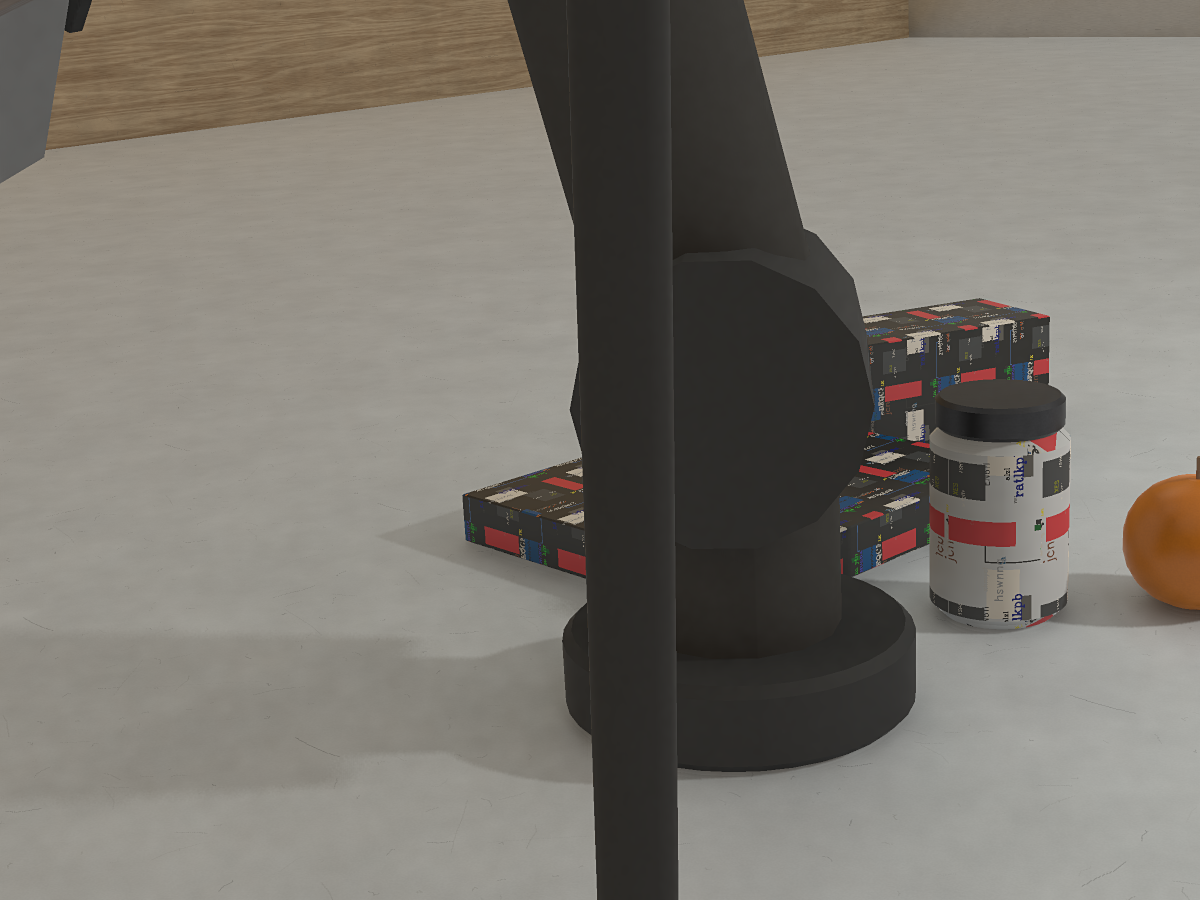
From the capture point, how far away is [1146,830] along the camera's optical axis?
0.615 m

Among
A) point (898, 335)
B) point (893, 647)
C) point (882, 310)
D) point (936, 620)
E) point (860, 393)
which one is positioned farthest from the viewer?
point (882, 310)

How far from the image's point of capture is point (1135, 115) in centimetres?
276.3

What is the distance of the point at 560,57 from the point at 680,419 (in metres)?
0.137

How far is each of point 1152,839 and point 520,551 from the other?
39.5 cm

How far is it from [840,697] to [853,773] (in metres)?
0.029

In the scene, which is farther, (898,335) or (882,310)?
(882,310)

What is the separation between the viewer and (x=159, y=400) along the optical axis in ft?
4.257

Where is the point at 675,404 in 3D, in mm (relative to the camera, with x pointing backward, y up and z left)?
(-646, 16, -27)

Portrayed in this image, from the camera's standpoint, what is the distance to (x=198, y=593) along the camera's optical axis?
896 mm

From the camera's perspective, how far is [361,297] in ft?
5.394

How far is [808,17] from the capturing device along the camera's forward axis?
4.621 metres

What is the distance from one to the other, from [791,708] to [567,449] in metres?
0.470

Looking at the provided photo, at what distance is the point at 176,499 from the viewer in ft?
3.463

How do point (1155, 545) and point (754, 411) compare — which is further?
point (1155, 545)

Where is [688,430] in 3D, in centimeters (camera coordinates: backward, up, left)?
(-64.8, 0.7, -3.2)

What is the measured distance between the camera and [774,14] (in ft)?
14.835
